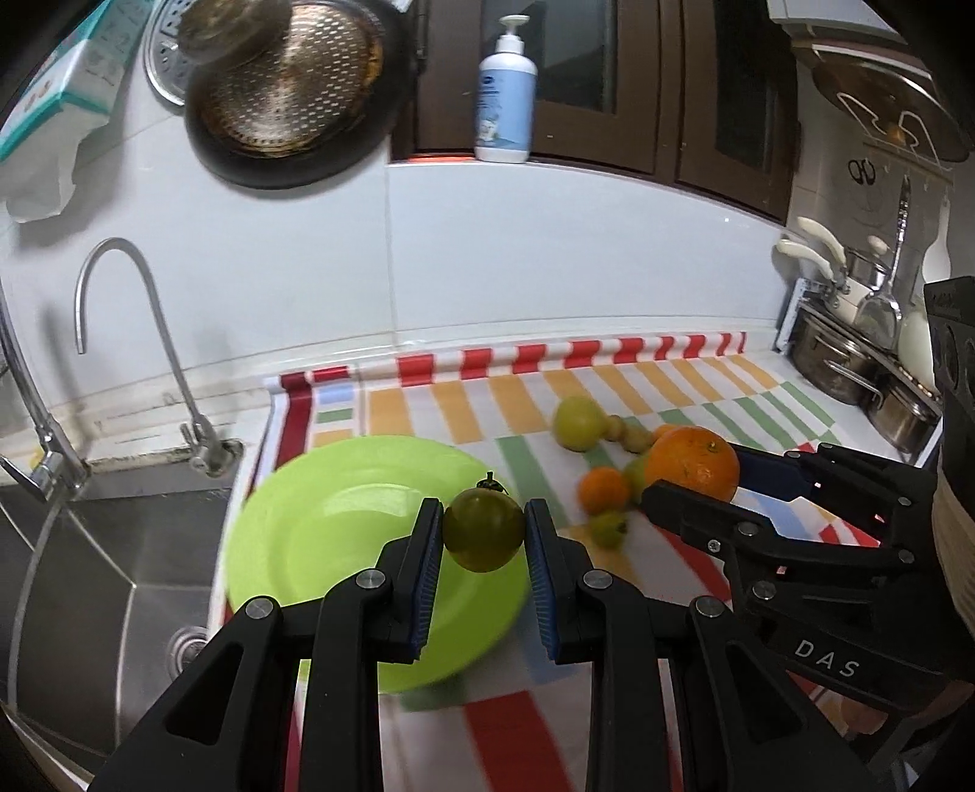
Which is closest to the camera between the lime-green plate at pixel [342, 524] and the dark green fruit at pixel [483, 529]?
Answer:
The dark green fruit
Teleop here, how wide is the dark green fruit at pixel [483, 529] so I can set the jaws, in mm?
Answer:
~27 mm
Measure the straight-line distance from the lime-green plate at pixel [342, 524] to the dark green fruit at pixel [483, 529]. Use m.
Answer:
~0.192 m
